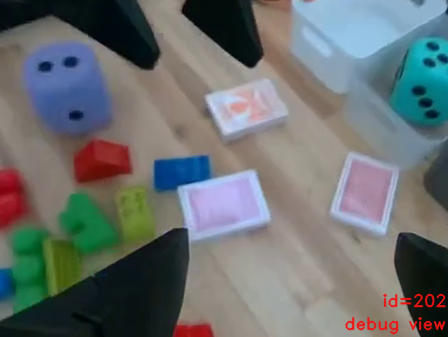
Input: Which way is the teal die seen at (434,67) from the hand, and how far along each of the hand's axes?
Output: right: 8.0 inches, then up: 0.8 inches, then forward: 15.1 inches
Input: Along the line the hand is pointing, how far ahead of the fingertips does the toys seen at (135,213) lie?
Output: 11.0 inches
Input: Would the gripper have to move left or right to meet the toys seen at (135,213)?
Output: left
